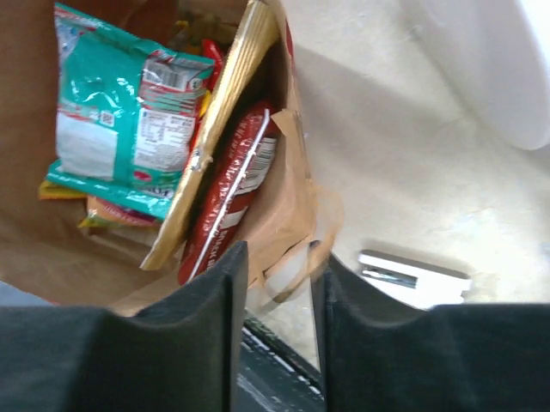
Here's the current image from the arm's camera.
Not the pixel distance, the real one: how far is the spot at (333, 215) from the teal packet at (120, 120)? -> Approximately 23.4 cm
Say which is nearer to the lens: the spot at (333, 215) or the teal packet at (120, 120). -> The teal packet at (120, 120)
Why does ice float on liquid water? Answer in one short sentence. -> Ice floats because it is less dense than liquid water.
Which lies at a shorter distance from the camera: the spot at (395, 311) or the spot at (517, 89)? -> The spot at (395, 311)
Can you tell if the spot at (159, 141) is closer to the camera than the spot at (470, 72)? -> No
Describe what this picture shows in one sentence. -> A dark two-fingered gripper is at the torn edge of an open brown paper bag holding colorful packets, with a pale surface and a small white object to the right.
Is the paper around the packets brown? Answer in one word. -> Yes
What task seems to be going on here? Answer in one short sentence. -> A gripper seems to be handling a brown paper bag filled with packaged snacks.
